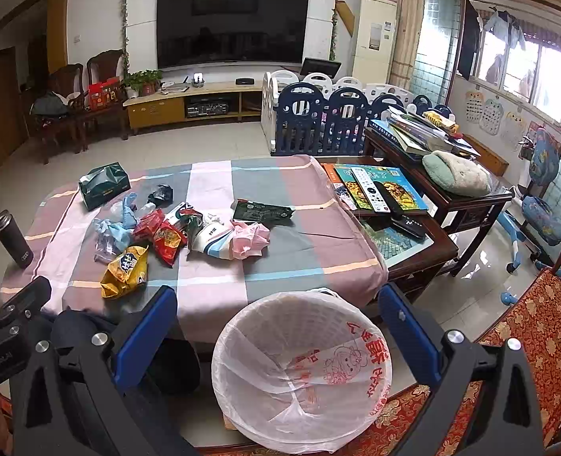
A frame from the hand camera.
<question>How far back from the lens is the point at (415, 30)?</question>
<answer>1.82 m from the camera.</answer>
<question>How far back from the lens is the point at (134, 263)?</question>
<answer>0.40 m from the camera.</answer>
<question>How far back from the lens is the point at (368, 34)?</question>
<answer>1.97 m from the camera.</answer>
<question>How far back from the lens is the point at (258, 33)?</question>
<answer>2.07 m from the camera.</answer>
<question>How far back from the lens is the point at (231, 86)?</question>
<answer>2.23 m from the camera.</answer>
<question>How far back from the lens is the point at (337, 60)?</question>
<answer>2.52 m from the camera.</answer>
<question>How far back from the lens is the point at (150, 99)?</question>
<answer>About 1.94 m.</answer>
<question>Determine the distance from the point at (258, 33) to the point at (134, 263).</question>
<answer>That's roughly 2.78 m.</answer>
